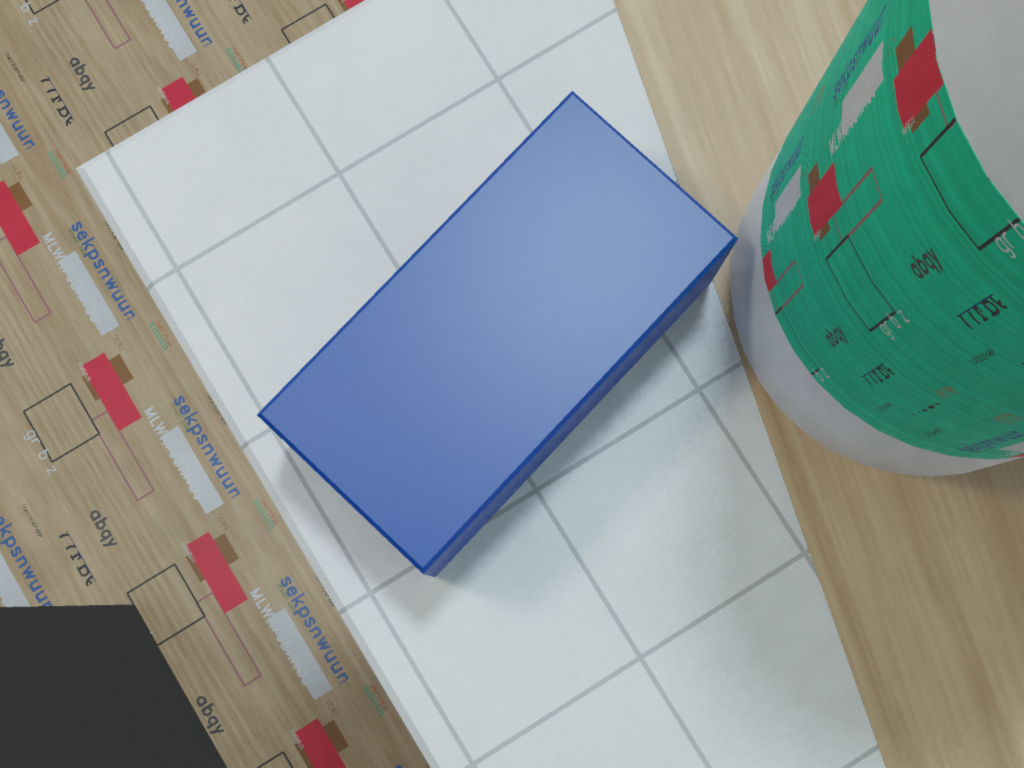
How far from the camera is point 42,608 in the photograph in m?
0.856

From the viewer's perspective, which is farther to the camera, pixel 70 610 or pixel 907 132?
pixel 70 610

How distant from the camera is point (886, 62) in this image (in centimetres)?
18.5

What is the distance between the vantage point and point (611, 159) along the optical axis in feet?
0.918

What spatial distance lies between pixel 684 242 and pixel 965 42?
12.3 centimetres

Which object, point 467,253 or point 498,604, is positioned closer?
point 467,253

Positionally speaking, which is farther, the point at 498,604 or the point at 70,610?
the point at 70,610

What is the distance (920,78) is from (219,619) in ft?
3.147

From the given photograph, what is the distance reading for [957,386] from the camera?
0.221 meters

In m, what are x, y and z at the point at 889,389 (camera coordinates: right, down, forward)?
(0.067, 0.001, 0.245)

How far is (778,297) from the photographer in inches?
10.67

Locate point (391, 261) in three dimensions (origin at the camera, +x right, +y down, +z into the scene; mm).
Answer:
(-28, -28, 321)

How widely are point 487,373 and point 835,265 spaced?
7.5 cm

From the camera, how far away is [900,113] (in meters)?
0.181

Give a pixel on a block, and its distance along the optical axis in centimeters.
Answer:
[500,334], 27.4 centimeters

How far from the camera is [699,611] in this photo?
30.9cm

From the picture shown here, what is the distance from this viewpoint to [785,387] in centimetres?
29.9

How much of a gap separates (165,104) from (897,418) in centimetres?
96.7
